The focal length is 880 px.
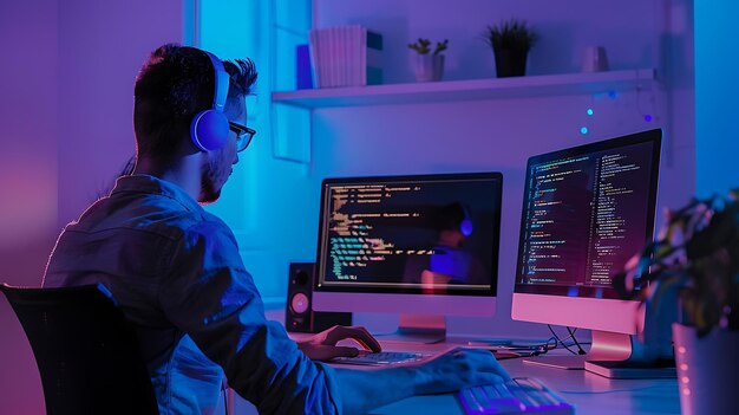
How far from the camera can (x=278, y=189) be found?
322cm

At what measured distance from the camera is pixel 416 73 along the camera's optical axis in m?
3.01

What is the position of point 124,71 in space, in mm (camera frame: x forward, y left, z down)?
(2955, 819, -454)

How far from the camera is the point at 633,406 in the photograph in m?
1.54

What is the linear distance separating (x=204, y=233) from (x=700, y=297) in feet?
2.62

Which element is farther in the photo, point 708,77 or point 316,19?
point 316,19

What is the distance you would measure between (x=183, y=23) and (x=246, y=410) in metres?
1.32

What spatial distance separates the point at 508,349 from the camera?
94.5 inches

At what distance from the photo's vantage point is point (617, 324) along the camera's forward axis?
1.87m

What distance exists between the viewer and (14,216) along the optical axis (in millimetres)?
3090

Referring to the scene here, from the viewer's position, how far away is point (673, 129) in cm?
280

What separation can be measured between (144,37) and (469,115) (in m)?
1.14

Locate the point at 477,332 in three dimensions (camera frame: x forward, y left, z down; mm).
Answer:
(3039, -371, 430)

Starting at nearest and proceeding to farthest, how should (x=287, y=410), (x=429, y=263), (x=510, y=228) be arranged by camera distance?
(x=287, y=410) → (x=429, y=263) → (x=510, y=228)

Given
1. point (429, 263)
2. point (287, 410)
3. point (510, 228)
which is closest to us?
point (287, 410)

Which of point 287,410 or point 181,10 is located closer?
point 287,410

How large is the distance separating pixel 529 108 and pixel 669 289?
7.16ft

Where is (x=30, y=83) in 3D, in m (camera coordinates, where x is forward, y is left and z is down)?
(3.09, 1.19, -0.43)

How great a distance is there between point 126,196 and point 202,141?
0.62 ft

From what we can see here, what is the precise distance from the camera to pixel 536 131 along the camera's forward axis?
9.88 feet

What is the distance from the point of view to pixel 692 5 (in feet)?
9.05

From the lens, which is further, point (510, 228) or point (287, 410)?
point (510, 228)

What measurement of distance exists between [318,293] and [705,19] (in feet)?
4.82
